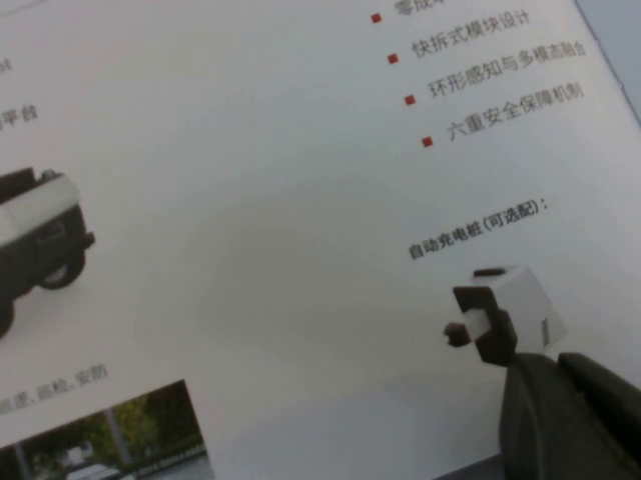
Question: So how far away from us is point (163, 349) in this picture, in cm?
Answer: 14.9 centimetres

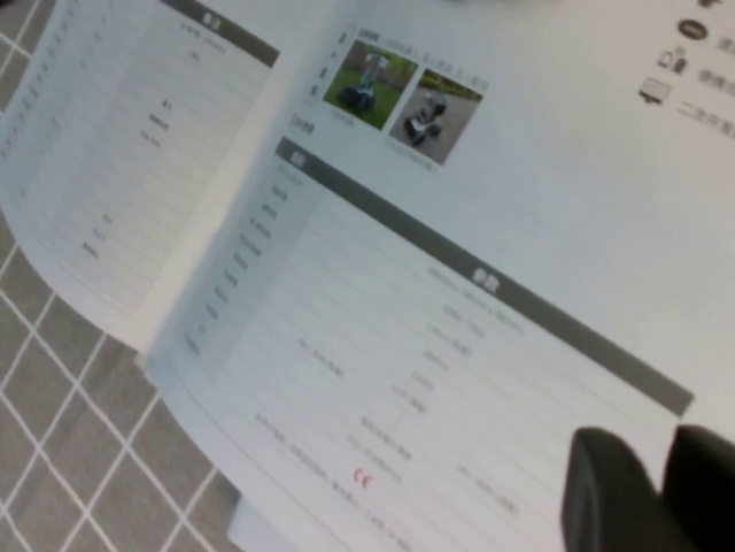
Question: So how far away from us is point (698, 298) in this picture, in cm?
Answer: 20.9 centimetres

